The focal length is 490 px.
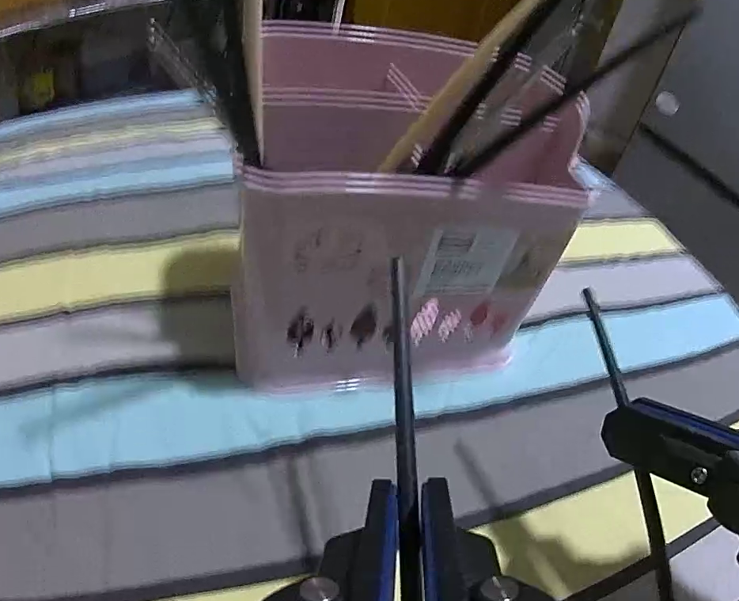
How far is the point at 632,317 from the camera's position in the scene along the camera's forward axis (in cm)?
30.5

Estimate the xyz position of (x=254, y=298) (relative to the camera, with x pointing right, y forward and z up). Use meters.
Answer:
(-0.046, 0.193, 0.002)

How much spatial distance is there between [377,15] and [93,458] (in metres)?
1.624

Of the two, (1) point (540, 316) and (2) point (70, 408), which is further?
(1) point (540, 316)

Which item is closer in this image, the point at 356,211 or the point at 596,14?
the point at 356,211

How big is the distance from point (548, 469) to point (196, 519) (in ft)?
0.536

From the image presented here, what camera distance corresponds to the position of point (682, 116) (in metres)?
0.943

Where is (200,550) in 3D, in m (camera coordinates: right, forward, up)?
(-0.068, 0.164, -0.095)

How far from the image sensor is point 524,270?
0.692 ft

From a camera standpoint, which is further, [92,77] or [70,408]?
[92,77]

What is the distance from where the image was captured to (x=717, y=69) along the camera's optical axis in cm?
82.2

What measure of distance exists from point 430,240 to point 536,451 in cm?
11.9

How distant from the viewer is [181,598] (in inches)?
5.85

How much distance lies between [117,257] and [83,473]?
0.139 m

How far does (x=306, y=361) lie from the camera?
22.0cm

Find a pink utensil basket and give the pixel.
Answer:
[414,265]

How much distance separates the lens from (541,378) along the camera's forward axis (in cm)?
25.5

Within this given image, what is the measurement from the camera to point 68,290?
0.801ft

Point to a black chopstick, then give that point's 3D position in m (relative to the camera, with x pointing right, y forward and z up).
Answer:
(403, 370), at (0.010, 0.140, -0.020)
